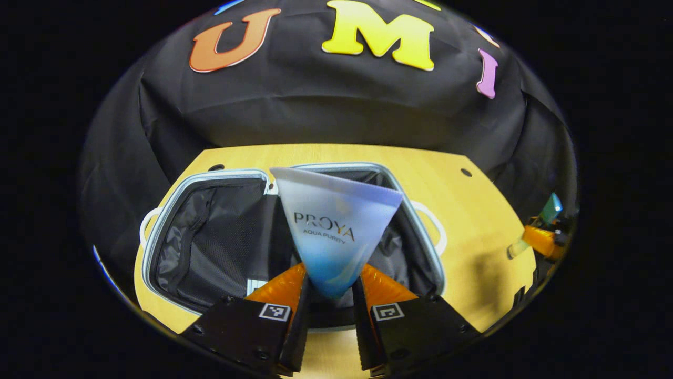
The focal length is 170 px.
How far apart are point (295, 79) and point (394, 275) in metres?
0.543

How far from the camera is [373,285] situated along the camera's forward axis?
9.8 centimetres

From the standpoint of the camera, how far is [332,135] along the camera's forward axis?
0.503 m

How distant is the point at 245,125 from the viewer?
43.6 cm

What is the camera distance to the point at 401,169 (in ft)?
1.481

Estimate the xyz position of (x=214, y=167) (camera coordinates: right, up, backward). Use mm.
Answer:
(-358, 86, -405)

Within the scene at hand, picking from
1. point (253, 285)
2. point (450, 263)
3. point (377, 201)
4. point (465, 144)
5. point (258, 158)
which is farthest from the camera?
point (465, 144)

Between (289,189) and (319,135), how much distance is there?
0.469 meters

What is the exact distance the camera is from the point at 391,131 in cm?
49.9

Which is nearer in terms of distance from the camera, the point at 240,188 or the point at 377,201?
the point at 377,201

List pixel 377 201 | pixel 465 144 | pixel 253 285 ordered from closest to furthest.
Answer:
pixel 377 201 < pixel 253 285 < pixel 465 144

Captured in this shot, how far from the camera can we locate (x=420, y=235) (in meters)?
0.215

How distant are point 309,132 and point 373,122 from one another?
0.668 feet

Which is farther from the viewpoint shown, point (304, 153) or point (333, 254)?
point (304, 153)

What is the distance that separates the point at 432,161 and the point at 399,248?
1.384 ft

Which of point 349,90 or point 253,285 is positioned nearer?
point 253,285

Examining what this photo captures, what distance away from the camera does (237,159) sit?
1.451ft

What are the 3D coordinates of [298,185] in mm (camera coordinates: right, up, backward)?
(-16, 4, -75)

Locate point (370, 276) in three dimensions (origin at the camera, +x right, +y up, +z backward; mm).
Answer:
(27, -72, -112)

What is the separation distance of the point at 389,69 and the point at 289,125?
0.357 m

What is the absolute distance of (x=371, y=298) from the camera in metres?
0.080

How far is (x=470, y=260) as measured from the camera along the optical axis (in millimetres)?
236

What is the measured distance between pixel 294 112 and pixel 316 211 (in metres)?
0.461
